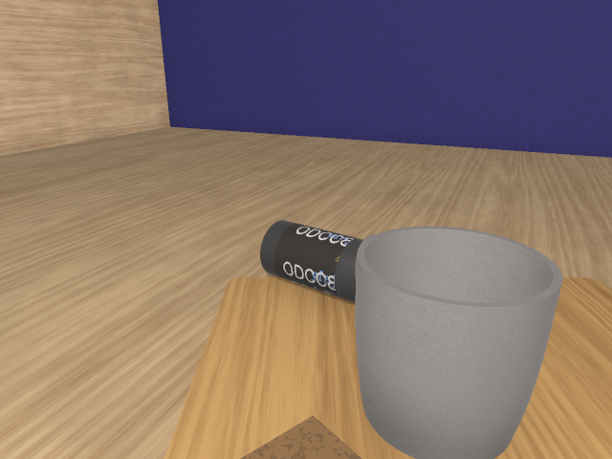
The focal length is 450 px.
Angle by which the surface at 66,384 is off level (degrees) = 0
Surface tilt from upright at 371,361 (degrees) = 4
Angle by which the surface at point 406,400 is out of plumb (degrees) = 5
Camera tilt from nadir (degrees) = 70
